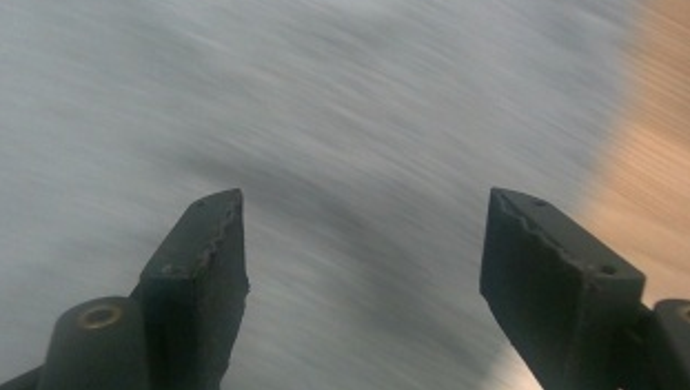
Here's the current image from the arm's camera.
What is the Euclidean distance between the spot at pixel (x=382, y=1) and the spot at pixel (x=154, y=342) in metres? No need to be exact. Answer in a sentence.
They're about 0.16 meters apart.
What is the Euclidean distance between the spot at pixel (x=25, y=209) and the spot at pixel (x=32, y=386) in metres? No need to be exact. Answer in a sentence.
They're about 0.11 meters apart.
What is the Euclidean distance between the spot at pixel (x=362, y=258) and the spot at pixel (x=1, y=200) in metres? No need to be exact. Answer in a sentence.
They're about 0.12 meters apart.
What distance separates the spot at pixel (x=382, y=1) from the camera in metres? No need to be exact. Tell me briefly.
Looks like 0.19 meters.
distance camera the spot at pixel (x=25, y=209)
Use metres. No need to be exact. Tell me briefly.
About 0.15 meters from the camera.
